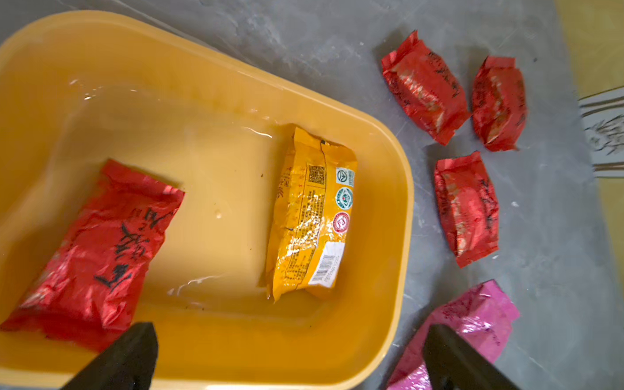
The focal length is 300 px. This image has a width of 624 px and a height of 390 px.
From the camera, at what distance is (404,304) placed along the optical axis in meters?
0.297

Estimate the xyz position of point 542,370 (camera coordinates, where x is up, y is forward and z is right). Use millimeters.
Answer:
(-189, 384, 263)

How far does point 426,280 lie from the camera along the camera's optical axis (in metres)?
0.310

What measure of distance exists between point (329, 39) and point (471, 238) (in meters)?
0.224

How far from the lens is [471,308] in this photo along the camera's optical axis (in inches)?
11.19

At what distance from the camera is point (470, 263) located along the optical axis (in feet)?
1.032

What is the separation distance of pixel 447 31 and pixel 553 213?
0.845ft

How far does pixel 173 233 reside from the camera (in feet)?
0.658

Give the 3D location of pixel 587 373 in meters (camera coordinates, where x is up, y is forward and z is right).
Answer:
(-0.210, 0.426, 0.346)

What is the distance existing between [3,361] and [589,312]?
588mm

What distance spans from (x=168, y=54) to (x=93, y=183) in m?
0.094

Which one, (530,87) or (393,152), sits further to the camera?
(530,87)

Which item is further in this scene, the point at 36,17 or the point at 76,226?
the point at 36,17

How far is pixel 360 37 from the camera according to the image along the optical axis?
28.3 cm

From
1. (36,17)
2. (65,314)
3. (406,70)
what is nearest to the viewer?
(65,314)

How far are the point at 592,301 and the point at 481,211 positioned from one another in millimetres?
272

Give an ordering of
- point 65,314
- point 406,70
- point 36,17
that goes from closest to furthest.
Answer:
1. point 65,314
2. point 36,17
3. point 406,70

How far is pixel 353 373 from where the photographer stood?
19.2 cm

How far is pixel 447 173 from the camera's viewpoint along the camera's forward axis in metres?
0.301

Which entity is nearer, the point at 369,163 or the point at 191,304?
the point at 191,304

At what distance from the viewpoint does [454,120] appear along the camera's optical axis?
300mm

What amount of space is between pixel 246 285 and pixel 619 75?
583 mm

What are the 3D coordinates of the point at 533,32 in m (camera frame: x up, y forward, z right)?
(0.206, 0.411, 0.294)
